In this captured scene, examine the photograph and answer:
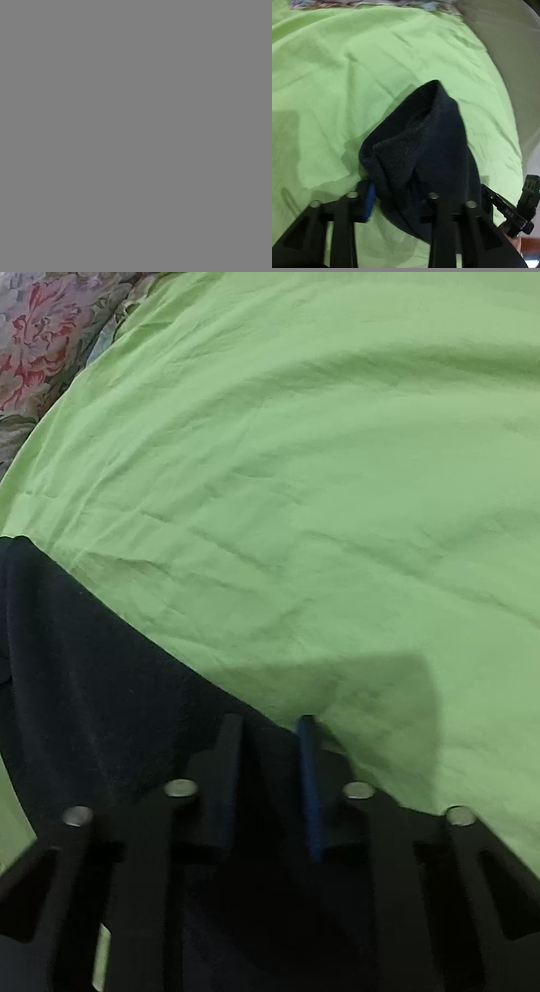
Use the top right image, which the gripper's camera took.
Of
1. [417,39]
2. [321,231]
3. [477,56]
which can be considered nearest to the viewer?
[321,231]

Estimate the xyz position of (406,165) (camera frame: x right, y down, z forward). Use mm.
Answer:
(1, 29, 116)

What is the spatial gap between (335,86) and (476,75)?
32.7cm

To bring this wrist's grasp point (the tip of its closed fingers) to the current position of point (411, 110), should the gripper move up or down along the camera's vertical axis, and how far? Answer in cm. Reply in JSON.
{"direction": "up", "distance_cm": 6.7}

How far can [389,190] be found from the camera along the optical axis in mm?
115

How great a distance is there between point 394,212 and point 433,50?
263 mm

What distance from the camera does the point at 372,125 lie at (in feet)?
0.458

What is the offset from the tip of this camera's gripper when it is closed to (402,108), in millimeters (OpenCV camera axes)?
(9, -68, 16)

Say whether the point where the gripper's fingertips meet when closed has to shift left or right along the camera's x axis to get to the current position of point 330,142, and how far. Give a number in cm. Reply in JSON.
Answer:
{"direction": "left", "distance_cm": 6.3}

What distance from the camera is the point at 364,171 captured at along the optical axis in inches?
5.07

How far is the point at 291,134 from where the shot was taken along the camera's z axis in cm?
9.1

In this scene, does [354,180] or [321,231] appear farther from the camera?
[354,180]

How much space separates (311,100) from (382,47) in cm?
11.7

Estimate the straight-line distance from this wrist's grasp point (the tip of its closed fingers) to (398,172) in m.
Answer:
0.017

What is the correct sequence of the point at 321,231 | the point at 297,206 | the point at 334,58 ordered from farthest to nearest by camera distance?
the point at 334,58 > the point at 297,206 > the point at 321,231

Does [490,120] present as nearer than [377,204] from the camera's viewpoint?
No

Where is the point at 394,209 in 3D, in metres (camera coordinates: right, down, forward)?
(-0.010, 0.080, 0.119)

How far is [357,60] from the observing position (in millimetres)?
131

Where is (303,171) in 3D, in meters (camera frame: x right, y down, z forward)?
(-0.102, 0.038, 0.094)

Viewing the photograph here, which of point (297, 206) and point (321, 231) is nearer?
point (321, 231)

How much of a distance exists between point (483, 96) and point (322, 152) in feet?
1.193

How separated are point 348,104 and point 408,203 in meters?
0.122

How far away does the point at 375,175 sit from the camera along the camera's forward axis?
11.4cm

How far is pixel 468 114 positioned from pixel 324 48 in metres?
0.274

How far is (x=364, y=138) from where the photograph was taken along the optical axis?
0.134 metres

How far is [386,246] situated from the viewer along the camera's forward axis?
12.9cm

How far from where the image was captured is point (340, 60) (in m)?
0.120
